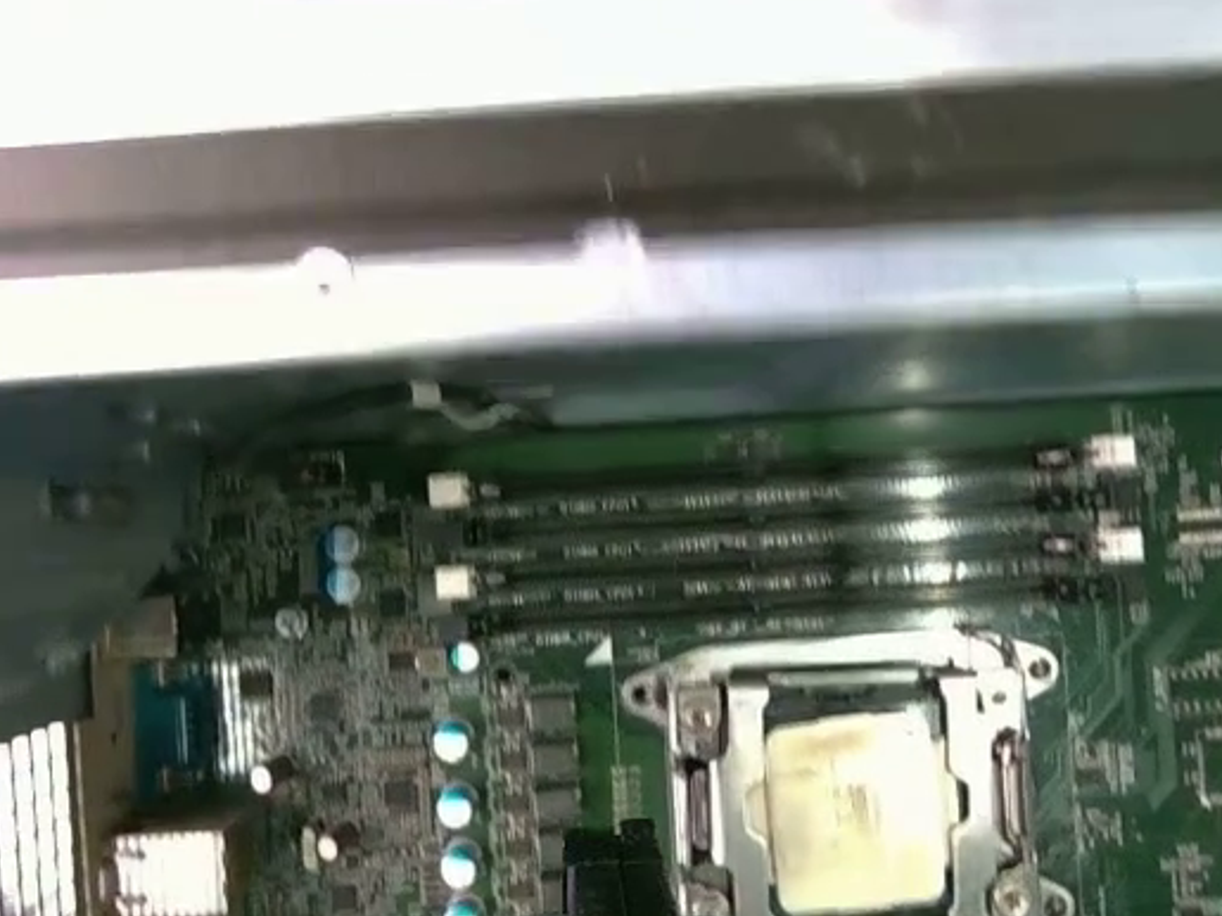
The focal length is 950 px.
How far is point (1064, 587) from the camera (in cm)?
21.7
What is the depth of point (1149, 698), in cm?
22.1
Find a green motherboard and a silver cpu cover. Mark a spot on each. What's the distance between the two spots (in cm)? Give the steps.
Green motherboard: pixel (423, 625), depth: about 22.2 cm
Silver cpu cover: pixel (850, 767), depth: about 21.2 cm
Offset in the image plane: about 10.3 cm
Depth offset = 22.2 - 21.2 = 1.0 cm
Total distance = sqrt(offset in the image plane^2 + depth offset^2) = sqrt(10.3^2 + 1.0^2) = 10.3 cm
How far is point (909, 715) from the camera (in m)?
0.21
